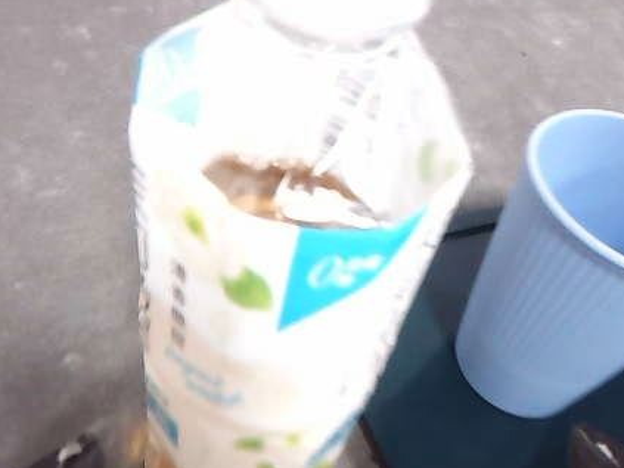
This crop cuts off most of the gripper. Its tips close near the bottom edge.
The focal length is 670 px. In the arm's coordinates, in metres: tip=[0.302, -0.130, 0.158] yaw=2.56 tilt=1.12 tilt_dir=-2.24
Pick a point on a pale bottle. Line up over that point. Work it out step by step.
Pale bottle: at (283, 304)
Going straight down, the gripper lands: below the picture
Error right in the picture ≈ -0.014 m
Error up in the picture ≈ 0.017 m
Picture right, in the arm's axes = (cos(yaw), sin(yaw)) = (cos(2.56), sin(2.56)) = (-0.836, 0.549)
Picture up, in the arm's axes = (-sin(yaw), cos(yaw)) = (-0.549, -0.836)
Move = error right * picture right + error up * picture up = -0.014 * (-0.836, 0.549) + 0.017 * (-0.549, -0.836) = (0.002, -0.022) m
New position = tip + move = (0.302, -0.130) + (0.002, -0.022) = (0.304, -0.152) m
Length of the move = sqrt(0.002^2 + (-0.022)^2) = 0.022 m
Lined up to begin with (within 0.02 m)? 0.022 >= 0.02, so no
